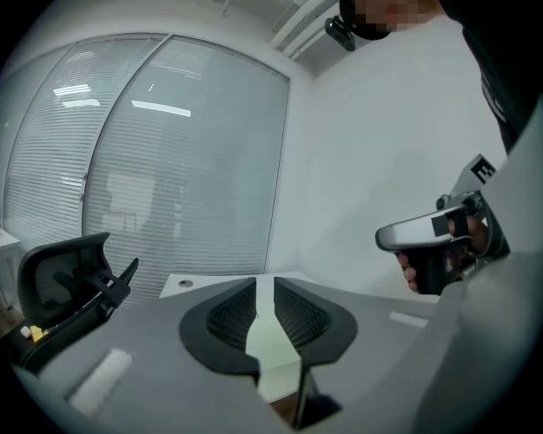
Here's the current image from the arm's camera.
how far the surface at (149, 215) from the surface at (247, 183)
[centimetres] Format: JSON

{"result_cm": 52.6}

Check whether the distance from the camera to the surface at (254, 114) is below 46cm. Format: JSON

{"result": false}

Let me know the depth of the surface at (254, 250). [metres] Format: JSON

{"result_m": 0.774}

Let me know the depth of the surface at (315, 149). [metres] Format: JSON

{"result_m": 0.909}

